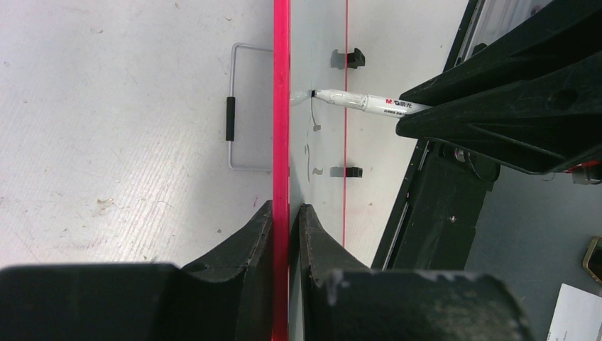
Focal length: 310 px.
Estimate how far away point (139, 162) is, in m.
0.344
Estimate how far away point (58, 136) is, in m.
0.319
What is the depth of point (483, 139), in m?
0.164
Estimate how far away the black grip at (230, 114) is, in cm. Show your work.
Real span ≈ 5.3 cm
Opposite edges: (230, 141), (231, 97)
Span in the image = √((231 − 230)² + (141 − 97)²) = 44 px
Depth = focal length × real span / span in the image = 310 × 5.3 / 44 = 37.3 cm
